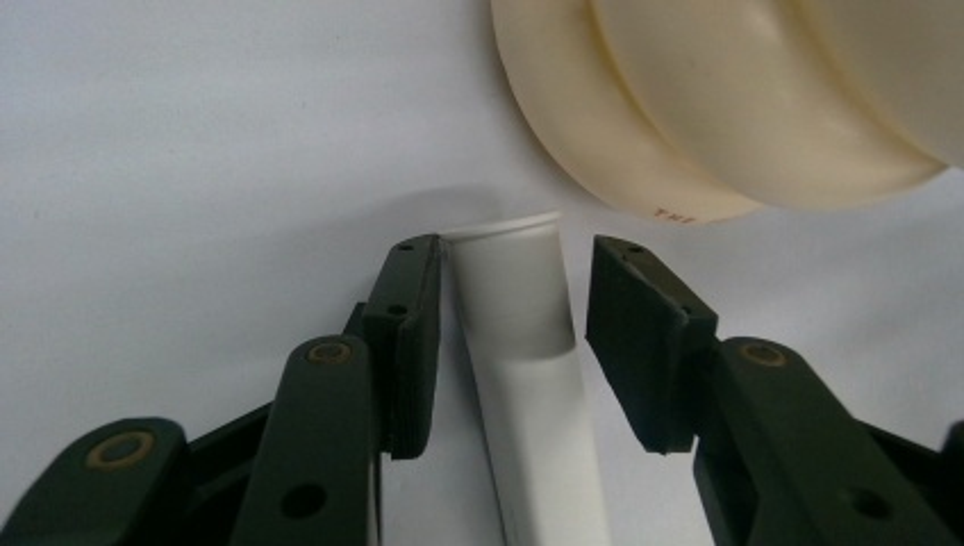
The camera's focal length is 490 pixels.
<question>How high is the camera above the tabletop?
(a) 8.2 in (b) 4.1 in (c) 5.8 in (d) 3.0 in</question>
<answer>(b) 4.1 in</answer>
